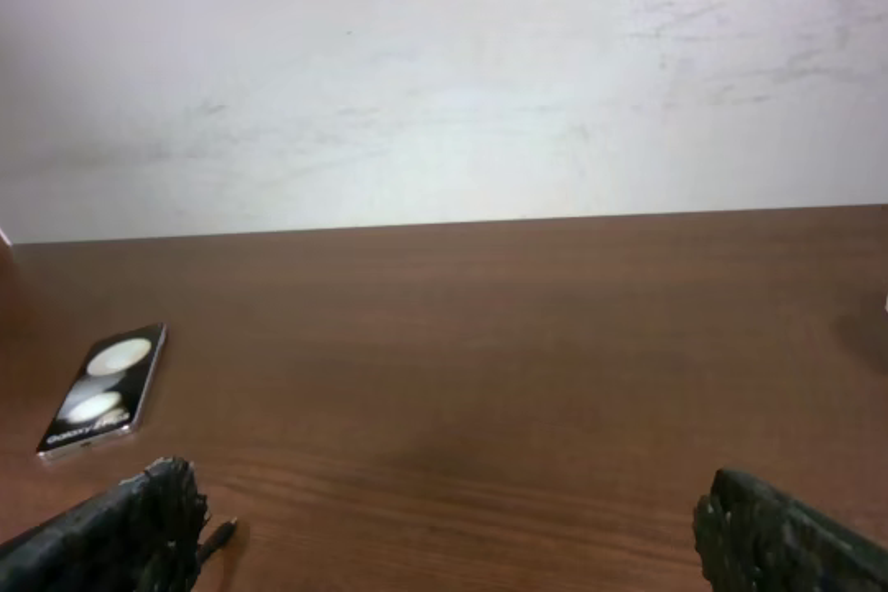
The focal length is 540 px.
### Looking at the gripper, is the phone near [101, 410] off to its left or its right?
left

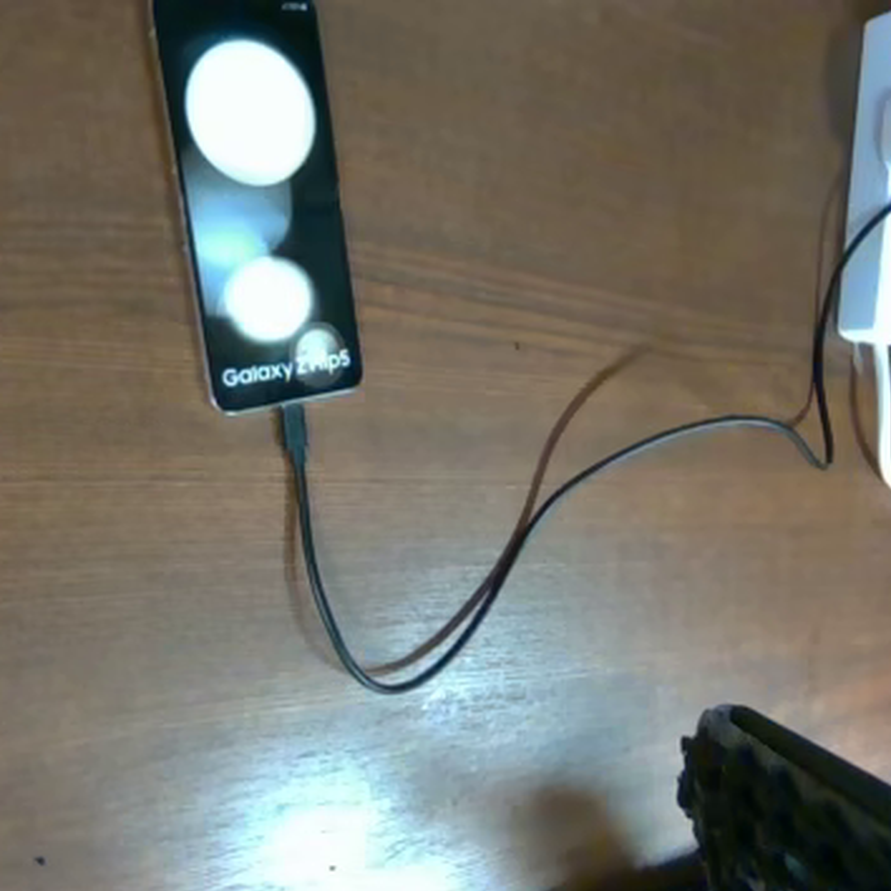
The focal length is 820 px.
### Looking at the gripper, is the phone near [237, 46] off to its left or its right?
left

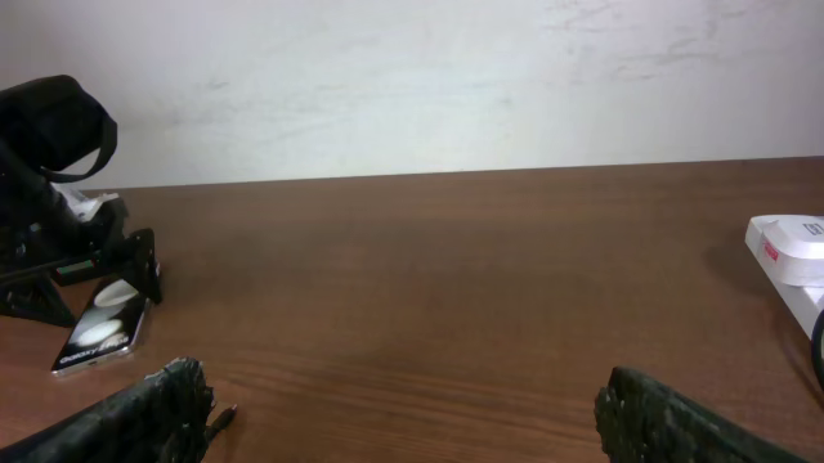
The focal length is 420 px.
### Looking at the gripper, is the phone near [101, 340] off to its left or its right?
left

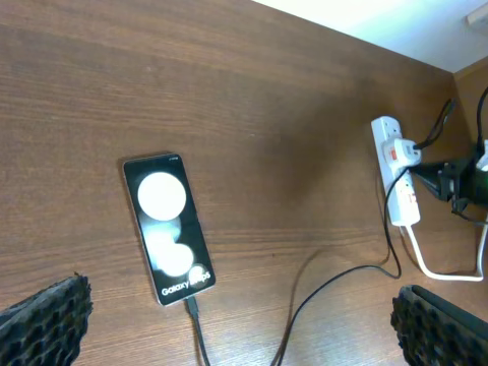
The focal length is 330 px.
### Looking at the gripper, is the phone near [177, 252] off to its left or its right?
left

